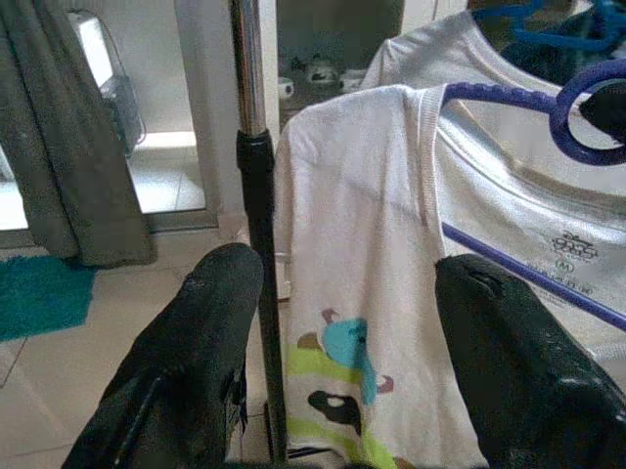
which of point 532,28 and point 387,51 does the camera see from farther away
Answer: The farther one is point 387,51.
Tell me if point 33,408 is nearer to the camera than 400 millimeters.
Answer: No.
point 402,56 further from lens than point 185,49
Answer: No.
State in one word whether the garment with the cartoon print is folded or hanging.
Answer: Hanging
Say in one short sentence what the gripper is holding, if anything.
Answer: The gripper's fingers are apart and it isn't holding anything.
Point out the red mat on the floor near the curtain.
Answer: The mat is teal, not red.
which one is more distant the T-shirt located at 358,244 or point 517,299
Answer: The more distant is the T-shirt located at 358,244.
